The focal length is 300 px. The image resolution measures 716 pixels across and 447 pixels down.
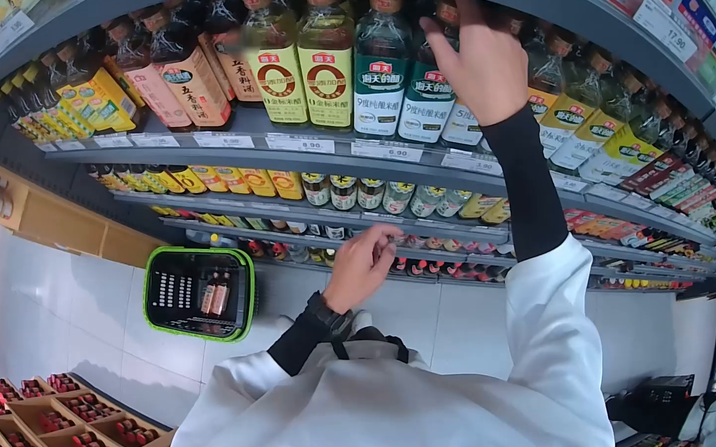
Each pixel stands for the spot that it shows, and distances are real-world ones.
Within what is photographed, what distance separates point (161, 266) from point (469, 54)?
139.1 centimetres

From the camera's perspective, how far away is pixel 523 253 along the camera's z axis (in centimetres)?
31.7

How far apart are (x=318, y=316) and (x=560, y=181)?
0.449 m

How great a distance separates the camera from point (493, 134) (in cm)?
24.9

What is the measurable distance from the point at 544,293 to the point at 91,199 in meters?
1.115

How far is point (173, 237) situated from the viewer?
113.2 cm

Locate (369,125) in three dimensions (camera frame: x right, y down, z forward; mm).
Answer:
(18, -137, 409)

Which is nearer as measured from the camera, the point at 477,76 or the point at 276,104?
the point at 477,76

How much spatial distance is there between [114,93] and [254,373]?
507 mm

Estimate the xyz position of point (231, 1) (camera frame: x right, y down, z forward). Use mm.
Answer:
(-140, -268, 267)

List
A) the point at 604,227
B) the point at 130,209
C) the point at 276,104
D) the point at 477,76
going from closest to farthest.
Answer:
1. the point at 477,76
2. the point at 276,104
3. the point at 604,227
4. the point at 130,209

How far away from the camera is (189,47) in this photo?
0.287 m

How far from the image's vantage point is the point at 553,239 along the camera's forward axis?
0.286 meters

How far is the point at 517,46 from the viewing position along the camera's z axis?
21.6cm

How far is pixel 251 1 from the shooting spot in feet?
0.769

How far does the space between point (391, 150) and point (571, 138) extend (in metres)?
0.287

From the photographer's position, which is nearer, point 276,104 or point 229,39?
point 229,39

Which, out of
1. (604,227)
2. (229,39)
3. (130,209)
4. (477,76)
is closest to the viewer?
(477,76)

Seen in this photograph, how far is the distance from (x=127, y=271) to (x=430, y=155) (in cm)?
188.1

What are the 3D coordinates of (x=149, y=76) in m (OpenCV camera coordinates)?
(-0.274, -0.205, 0.303)

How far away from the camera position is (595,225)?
2.172 feet

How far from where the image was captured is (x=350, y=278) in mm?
412
